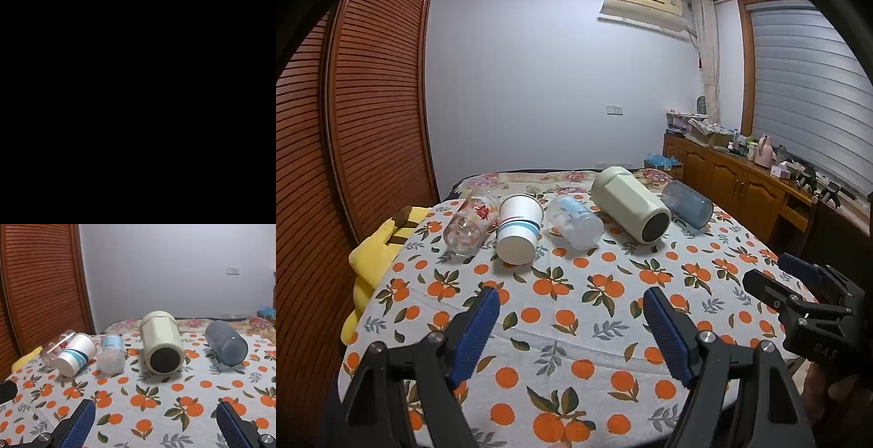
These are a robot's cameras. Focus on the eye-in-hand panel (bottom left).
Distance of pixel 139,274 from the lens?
Around 219.7 cm

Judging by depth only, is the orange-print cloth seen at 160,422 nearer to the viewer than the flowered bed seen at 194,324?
Yes

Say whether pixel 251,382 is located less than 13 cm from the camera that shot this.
No

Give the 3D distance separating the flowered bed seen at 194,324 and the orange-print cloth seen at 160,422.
Around 124.0 cm

